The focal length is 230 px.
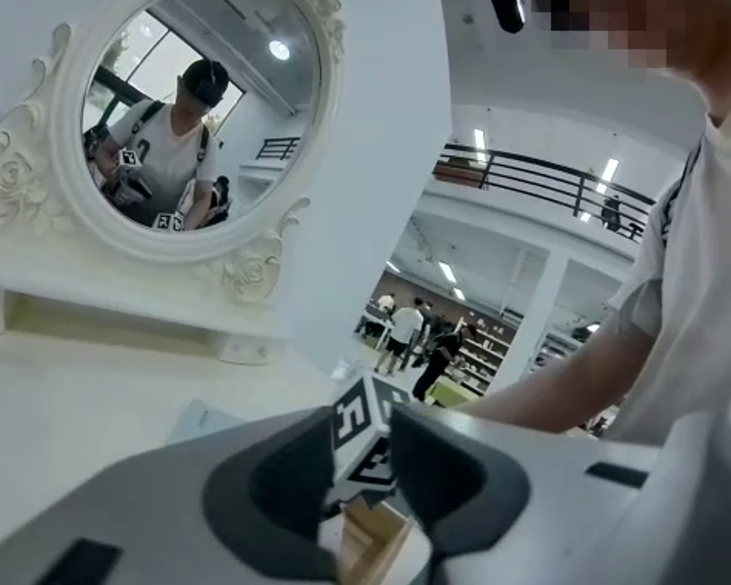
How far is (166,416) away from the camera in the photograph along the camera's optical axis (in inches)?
9.04

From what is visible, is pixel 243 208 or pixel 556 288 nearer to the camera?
pixel 243 208

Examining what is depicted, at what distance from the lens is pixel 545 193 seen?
253.8 centimetres

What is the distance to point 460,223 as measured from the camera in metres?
2.885

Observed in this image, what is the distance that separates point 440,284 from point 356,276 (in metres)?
4.730

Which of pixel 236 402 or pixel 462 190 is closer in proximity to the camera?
pixel 236 402

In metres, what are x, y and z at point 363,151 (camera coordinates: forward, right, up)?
(0.658, -0.003, 0.438)

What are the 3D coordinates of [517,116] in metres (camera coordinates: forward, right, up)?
(3.124, 2.716, 3.119)

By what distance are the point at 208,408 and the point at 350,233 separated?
2.135 feet

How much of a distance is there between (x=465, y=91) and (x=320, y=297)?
187.79 inches

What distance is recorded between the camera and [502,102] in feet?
10.033

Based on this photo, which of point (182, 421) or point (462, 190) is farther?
point (462, 190)

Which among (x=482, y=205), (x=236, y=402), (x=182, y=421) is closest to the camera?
(x=182, y=421)

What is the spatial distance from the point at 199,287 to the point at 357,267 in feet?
1.931

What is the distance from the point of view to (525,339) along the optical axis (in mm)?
2157

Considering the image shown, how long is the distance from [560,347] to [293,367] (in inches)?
111.08

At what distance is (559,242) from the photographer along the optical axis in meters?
2.145

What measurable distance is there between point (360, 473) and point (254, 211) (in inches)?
20.54

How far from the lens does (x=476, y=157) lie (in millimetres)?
3092

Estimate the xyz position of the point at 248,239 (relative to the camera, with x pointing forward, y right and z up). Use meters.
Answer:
(0.481, -0.261, 0.119)

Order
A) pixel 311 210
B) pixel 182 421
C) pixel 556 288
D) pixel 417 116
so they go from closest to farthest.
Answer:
pixel 182 421, pixel 311 210, pixel 417 116, pixel 556 288

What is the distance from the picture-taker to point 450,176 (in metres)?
3.197

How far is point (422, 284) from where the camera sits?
214.08 inches
